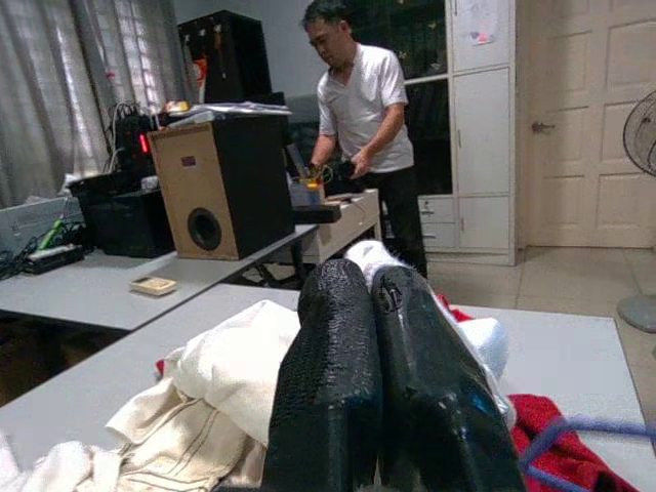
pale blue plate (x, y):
not in this picture
